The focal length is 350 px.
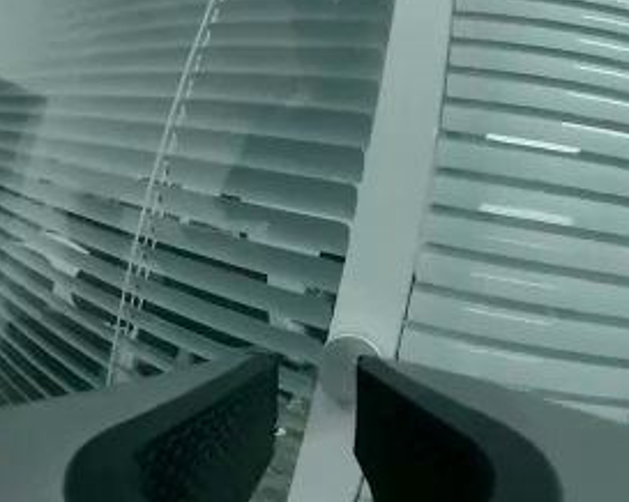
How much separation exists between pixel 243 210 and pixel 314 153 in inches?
2.34

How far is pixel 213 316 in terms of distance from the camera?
0.225 meters

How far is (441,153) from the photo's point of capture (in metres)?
0.191

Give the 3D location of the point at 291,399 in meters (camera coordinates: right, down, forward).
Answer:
(-0.014, 0.090, 0.206)

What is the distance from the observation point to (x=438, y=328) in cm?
18.8

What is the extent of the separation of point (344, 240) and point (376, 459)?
12.1 cm

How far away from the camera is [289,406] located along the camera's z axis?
20.6cm

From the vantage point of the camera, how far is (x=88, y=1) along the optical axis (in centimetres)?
29.3

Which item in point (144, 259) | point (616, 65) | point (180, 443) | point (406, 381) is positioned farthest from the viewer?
point (144, 259)

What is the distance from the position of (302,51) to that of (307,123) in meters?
0.055

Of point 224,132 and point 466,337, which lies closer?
point 466,337

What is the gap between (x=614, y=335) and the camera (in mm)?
156

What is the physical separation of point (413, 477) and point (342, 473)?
90 mm

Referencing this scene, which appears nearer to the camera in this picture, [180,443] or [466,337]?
[180,443]

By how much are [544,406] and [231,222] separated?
195 mm

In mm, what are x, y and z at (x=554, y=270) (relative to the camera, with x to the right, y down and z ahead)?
(131, 14, 170)

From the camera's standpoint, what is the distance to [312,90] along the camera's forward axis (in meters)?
0.210

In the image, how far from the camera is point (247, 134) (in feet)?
0.732

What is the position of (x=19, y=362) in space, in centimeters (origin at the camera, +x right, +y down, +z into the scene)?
(-29.1, 12.0, 28.6)

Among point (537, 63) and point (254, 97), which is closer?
point (537, 63)

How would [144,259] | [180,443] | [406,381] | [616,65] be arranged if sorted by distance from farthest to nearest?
[144,259] > [616,65] > [406,381] > [180,443]

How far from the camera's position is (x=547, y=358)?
169mm

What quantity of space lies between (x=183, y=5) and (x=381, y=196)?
0.254 metres
